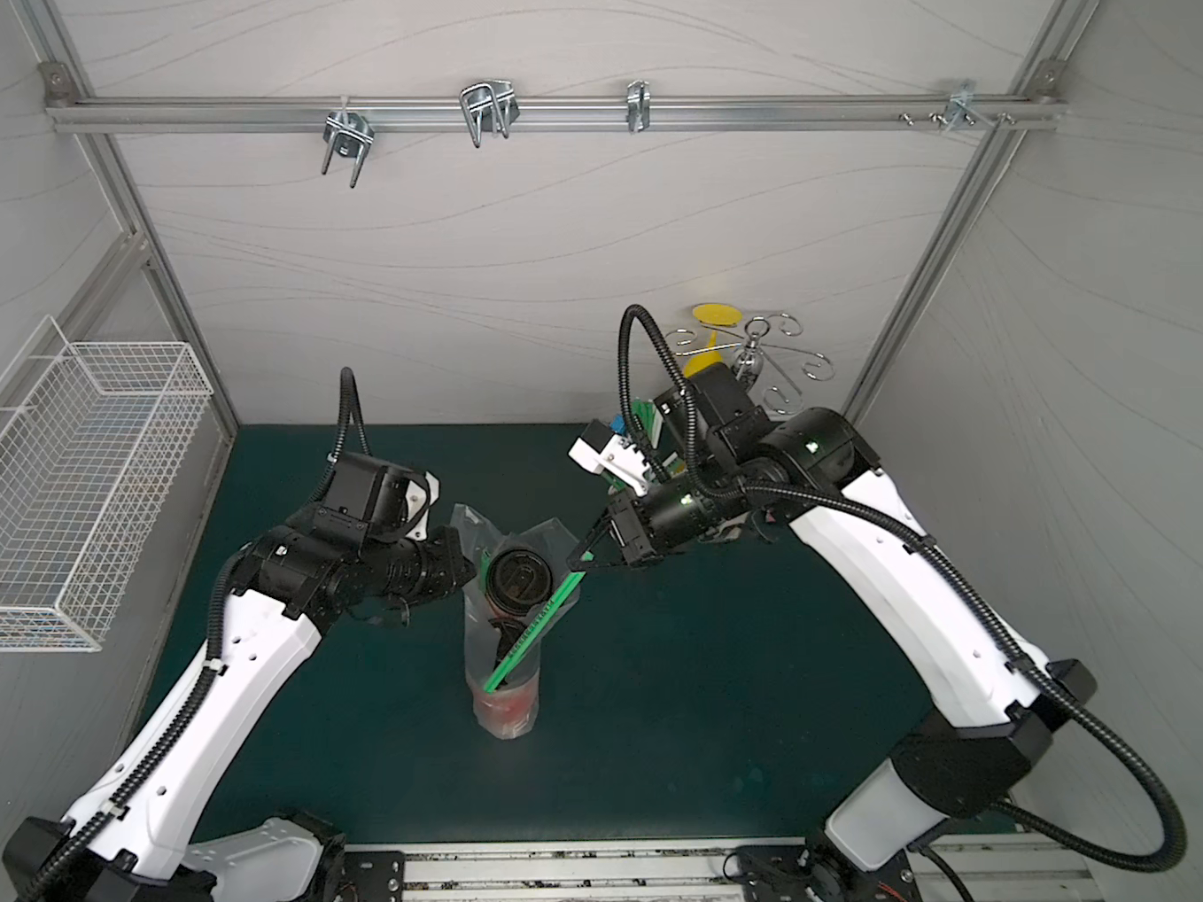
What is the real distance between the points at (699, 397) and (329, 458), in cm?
31.6
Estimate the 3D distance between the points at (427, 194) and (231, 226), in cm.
29.9
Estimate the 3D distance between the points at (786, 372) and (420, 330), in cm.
58.8
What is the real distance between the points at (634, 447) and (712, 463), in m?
0.081
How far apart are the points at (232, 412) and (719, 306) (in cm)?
90.0
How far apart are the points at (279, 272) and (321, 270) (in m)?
0.064
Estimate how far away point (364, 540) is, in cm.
54.1
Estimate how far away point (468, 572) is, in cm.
71.5
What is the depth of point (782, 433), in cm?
48.9
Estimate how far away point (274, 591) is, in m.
0.479
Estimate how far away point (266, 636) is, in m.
0.460
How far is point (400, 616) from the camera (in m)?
0.633
